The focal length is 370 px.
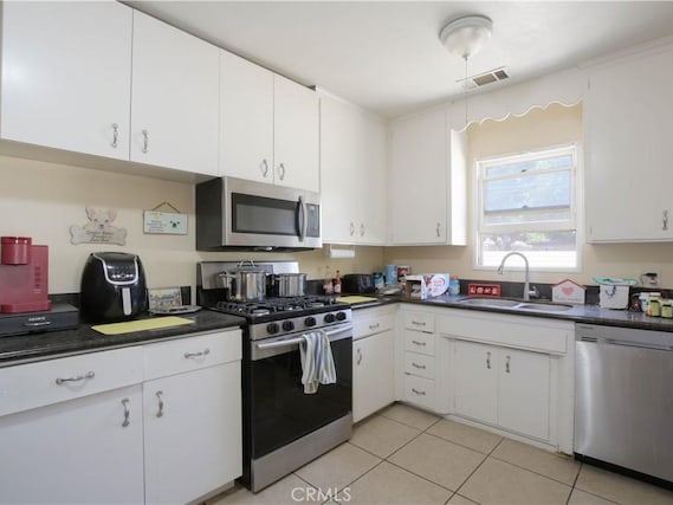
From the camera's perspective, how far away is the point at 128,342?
60.2 inches

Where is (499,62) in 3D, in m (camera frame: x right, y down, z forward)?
(1.06, -1.23, 2.34)

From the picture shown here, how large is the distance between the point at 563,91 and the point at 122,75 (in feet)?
8.70

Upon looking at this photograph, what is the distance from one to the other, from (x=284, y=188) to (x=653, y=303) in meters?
2.29

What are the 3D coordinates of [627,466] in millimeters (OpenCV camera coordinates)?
(1550, 1140, 1898)

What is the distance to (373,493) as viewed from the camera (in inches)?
73.8

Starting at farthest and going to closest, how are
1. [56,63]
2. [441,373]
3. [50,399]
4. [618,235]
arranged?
1. [441,373]
2. [618,235]
3. [56,63]
4. [50,399]

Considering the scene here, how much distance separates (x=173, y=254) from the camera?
230cm

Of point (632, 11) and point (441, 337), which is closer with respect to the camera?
point (632, 11)

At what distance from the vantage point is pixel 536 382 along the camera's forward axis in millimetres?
2242

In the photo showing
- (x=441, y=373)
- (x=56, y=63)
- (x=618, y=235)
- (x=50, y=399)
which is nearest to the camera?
(x=50, y=399)

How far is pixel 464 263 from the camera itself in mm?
3232

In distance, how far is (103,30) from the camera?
1740mm

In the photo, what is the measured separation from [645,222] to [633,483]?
1.45 meters

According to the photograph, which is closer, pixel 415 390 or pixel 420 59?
pixel 420 59

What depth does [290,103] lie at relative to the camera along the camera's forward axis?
100.0 inches

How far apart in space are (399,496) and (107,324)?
166cm

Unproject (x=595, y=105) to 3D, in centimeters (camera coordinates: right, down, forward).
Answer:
(166, -94, 229)

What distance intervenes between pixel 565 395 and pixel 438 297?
1.09m

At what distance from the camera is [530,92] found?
2.58m

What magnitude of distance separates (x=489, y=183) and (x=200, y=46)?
2.41 meters

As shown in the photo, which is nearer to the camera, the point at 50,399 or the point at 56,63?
the point at 50,399

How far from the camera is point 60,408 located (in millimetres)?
1391
